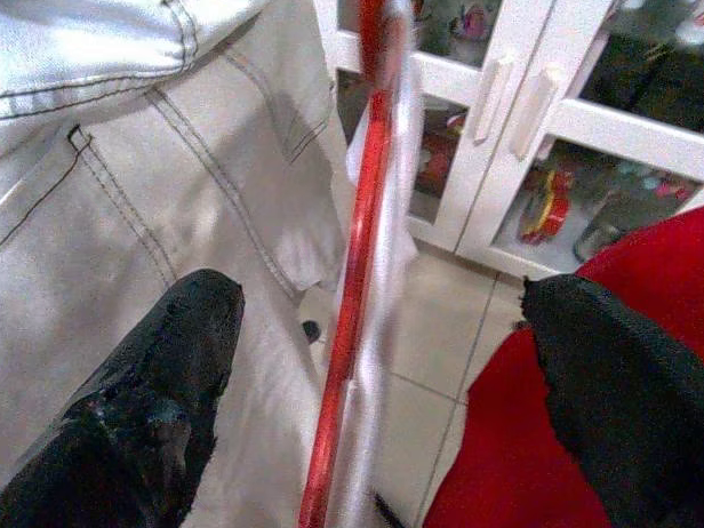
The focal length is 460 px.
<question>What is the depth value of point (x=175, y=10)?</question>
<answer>199 mm.</answer>
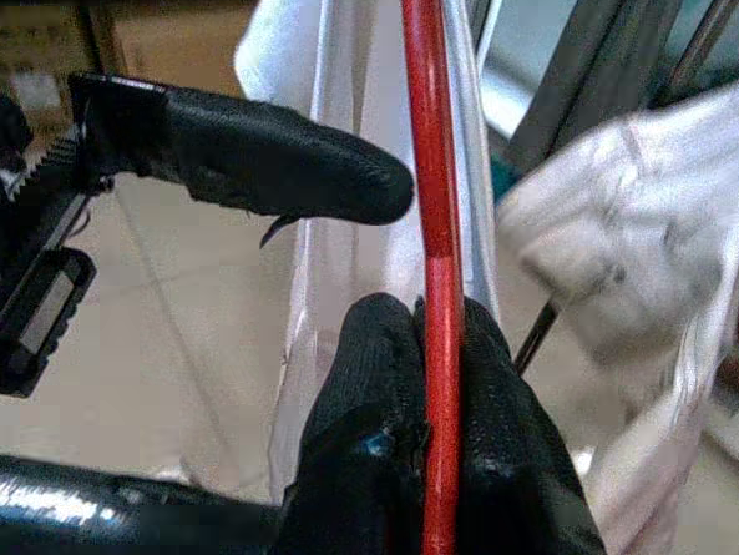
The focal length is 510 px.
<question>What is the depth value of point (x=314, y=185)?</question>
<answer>111 mm.</answer>
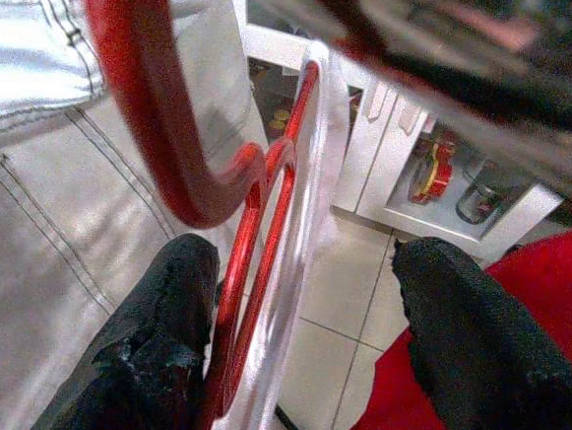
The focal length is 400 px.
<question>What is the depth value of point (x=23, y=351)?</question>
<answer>228 mm.</answer>
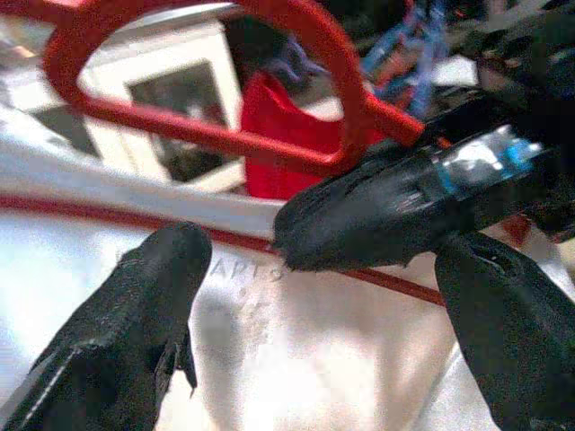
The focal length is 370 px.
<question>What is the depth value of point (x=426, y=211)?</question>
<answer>90 mm.</answer>
